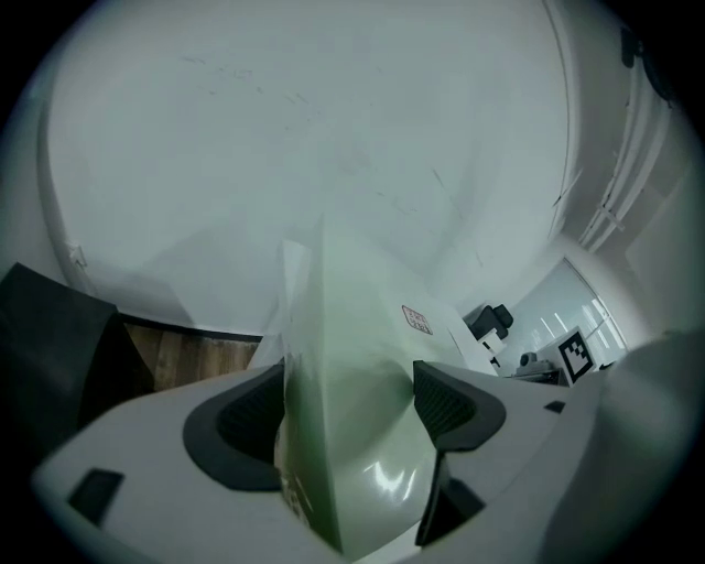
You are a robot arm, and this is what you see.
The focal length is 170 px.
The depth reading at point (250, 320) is 26.9 in.
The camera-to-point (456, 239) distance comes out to 29.0 in.
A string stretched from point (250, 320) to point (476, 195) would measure 44.6 in.
